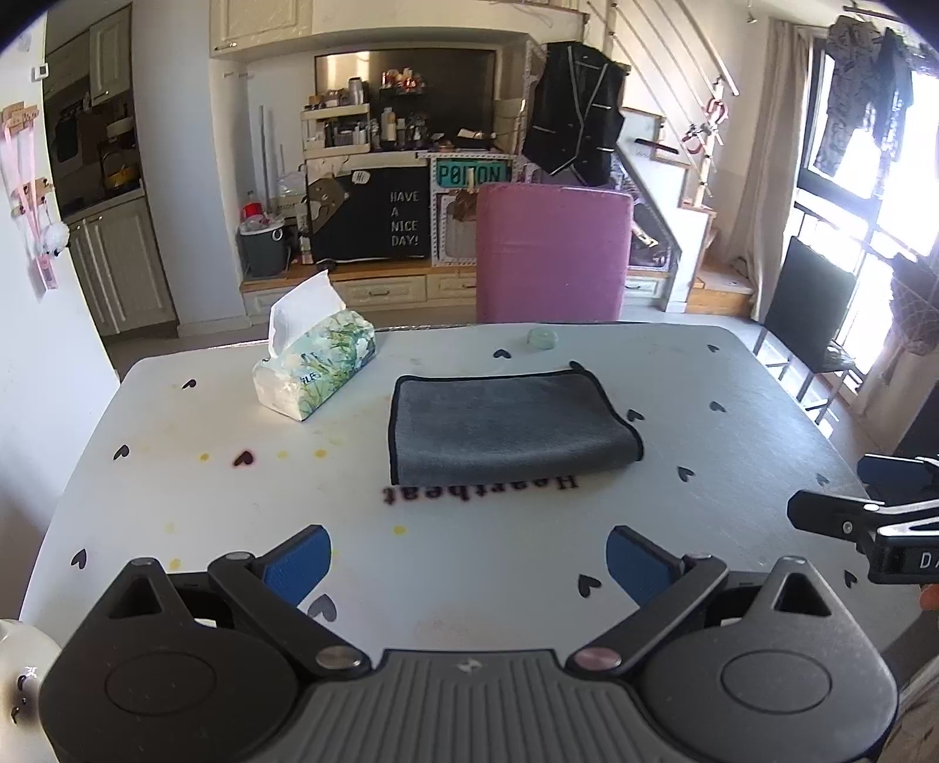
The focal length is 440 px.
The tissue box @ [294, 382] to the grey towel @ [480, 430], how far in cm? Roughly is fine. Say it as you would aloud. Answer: twenty-four centimetres
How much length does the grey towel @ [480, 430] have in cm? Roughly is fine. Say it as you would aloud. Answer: thirty centimetres
